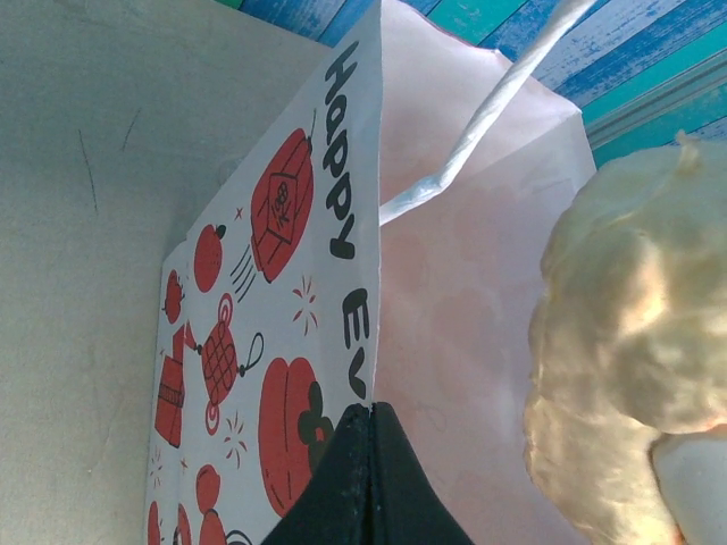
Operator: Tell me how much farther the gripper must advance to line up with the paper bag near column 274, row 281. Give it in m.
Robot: 0.073 m
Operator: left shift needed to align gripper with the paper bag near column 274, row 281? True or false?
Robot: true
